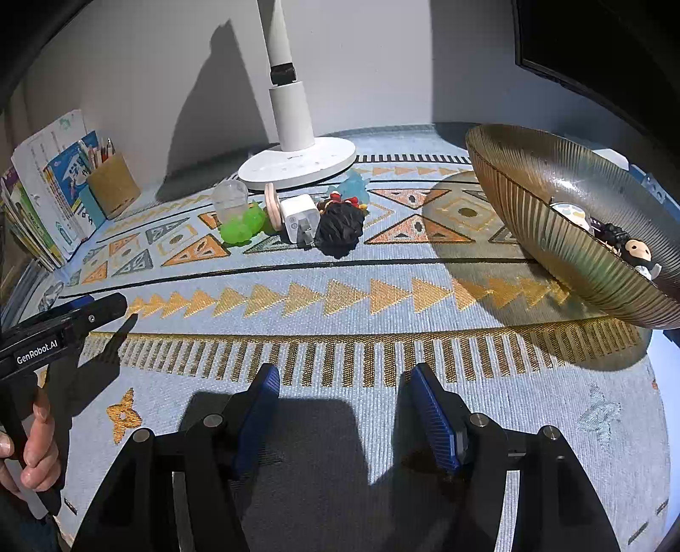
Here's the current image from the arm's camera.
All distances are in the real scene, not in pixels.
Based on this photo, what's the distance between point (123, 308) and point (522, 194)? 27.0 cm.
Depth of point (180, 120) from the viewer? 32.0 cm.
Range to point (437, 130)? 33.6 cm.
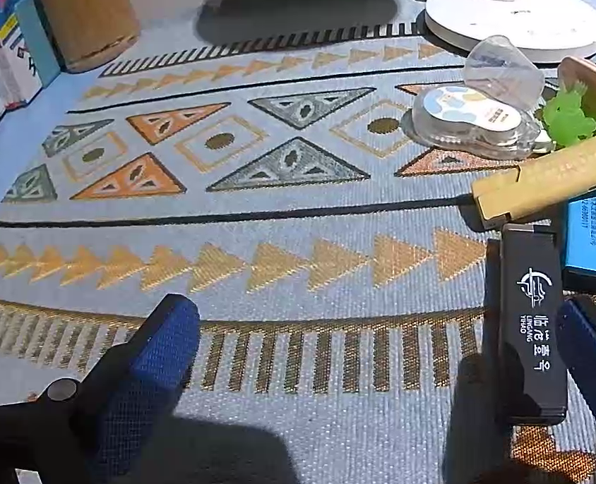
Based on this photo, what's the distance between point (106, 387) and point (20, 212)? 23.9 cm.
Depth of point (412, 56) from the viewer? 28.7 cm.
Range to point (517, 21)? 27.0 cm.
